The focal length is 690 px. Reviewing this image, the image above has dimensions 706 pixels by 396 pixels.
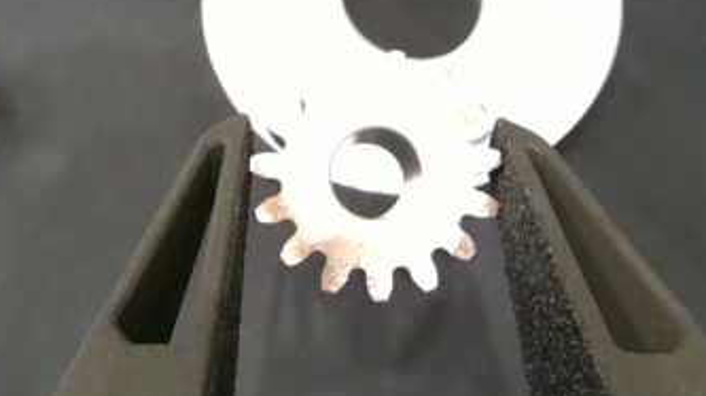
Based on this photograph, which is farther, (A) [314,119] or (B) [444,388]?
(B) [444,388]

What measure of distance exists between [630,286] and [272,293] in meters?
0.146

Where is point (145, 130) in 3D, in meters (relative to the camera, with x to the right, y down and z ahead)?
(-0.070, -0.023, 0.227)

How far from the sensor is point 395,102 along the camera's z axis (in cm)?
11.4

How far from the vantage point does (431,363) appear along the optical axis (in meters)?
0.220

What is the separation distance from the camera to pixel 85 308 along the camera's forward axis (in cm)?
21.6

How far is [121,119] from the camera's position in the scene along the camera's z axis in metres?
0.227

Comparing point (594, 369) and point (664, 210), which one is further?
point (664, 210)

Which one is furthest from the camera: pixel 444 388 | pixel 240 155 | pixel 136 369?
pixel 444 388

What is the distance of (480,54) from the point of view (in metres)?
0.231

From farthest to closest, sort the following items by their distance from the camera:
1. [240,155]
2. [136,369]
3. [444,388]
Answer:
[444,388], [240,155], [136,369]

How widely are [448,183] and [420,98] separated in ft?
0.048

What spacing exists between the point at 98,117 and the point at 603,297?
183mm

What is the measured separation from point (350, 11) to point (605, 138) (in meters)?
0.097

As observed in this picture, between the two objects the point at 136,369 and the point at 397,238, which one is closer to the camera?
the point at 136,369

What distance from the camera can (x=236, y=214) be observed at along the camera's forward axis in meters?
0.094

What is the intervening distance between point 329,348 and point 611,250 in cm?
13.8

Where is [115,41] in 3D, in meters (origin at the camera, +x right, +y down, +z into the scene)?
(-0.083, -0.055, 0.231)

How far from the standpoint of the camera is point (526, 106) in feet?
0.750

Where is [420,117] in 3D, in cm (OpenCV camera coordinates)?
(1.1, -1.3, 11.4)

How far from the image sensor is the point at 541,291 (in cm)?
9.7

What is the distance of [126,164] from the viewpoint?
0.224 m

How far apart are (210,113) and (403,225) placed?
0.437 ft
